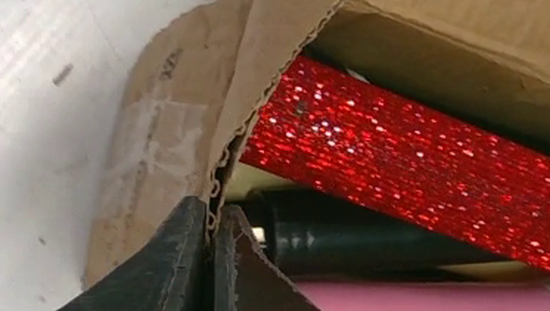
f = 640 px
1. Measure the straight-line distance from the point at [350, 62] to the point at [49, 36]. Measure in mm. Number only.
145
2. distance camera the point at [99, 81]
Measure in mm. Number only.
306
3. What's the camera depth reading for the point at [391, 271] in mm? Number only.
267
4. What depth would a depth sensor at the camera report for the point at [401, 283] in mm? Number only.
259
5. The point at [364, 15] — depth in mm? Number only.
218
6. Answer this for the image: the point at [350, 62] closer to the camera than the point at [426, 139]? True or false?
false
